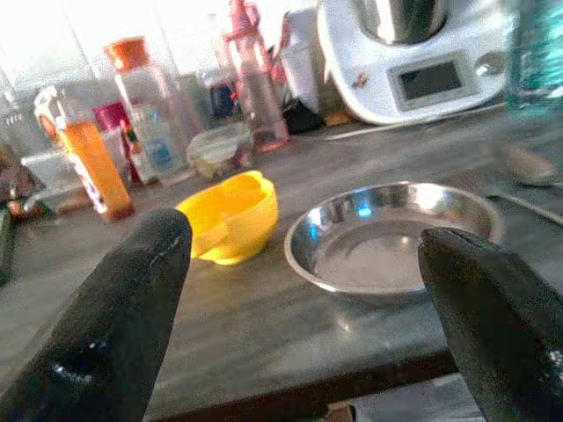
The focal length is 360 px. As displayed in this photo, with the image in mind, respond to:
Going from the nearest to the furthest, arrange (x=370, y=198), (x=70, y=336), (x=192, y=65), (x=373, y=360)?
(x=70, y=336) < (x=373, y=360) < (x=370, y=198) < (x=192, y=65)

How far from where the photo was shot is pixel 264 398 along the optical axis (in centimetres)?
21.0

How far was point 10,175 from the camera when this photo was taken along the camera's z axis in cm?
69.5

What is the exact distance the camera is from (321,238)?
296 mm

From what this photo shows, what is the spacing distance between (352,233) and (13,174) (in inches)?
28.29

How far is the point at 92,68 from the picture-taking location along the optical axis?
76.2 centimetres

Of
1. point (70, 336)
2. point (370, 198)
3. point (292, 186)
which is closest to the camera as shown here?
point (70, 336)

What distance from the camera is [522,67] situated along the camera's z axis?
1.543ft

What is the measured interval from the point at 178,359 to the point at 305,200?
229 mm

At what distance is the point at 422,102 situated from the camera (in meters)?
0.553

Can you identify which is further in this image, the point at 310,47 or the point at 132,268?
the point at 310,47

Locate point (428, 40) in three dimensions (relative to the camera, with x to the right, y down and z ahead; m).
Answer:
(0.235, -0.277, 0.579)

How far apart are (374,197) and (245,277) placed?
0.134 m

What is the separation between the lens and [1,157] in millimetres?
693

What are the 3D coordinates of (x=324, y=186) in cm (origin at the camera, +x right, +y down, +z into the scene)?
(4.9, -3.0, 44.3)

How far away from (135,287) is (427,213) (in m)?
0.273

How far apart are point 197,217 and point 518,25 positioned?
46.5 centimetres

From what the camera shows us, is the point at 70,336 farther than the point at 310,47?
No

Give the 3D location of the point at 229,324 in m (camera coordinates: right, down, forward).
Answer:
(-0.040, 0.083, 0.259)

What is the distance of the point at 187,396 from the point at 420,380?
0.140 meters

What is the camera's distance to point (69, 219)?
1.927 feet

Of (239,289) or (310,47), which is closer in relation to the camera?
(239,289)

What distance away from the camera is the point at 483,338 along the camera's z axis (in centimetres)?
7.3
